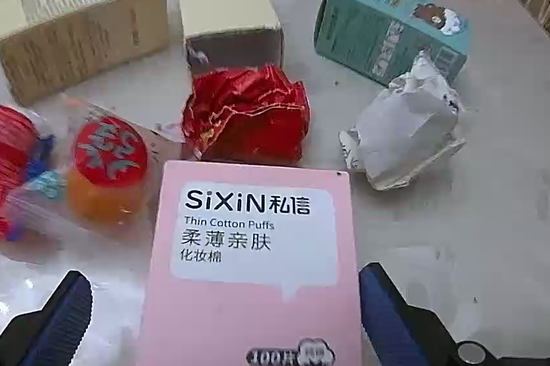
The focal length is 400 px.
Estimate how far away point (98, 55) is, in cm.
20.7
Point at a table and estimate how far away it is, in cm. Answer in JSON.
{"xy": [514, 247], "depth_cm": 16.7}
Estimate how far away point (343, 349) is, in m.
0.098
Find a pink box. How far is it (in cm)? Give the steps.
Pixel: (255, 286)
Opposite edges: (148, 276), (358, 288)
Apparent size = √((358 - 148)² + (288 - 276)²) = 210 px
True size ≈ 6.1 cm
Distance = focal length · true size / apparent size = 400 · 6.1 / 210 = 11.6 cm
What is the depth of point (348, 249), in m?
0.115
